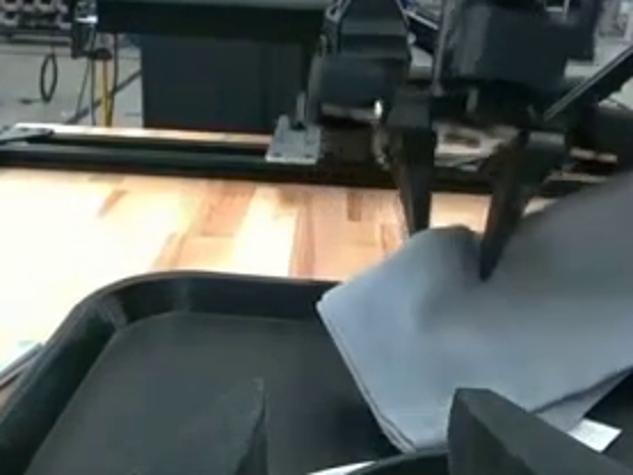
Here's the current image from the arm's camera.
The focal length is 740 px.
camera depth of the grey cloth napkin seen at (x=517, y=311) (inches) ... 16
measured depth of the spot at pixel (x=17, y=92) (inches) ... 164
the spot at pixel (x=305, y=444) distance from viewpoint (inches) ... 15
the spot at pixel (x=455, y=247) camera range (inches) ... 16
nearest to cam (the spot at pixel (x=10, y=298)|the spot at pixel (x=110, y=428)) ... spot at pixel (x=110, y=428)
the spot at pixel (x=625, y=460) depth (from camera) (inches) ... 15
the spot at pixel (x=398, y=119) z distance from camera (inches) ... 15
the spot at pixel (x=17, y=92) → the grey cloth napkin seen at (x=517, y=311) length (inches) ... 168
